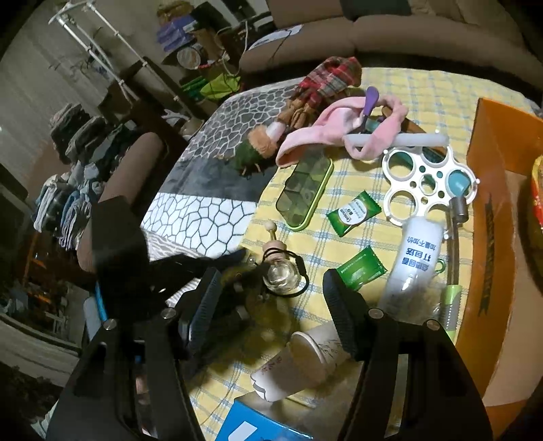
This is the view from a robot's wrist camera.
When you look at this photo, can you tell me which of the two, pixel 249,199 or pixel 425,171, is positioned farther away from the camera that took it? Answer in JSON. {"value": "pixel 249,199"}
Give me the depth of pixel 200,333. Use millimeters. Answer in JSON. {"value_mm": 72}
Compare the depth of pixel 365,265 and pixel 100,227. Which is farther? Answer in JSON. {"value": "pixel 365,265"}
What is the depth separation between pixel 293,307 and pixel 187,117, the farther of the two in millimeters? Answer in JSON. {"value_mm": 951}
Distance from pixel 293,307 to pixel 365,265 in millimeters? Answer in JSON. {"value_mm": 83}
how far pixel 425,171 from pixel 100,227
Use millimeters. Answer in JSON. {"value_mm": 271}
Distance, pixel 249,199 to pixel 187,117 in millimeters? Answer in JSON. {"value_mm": 1159}
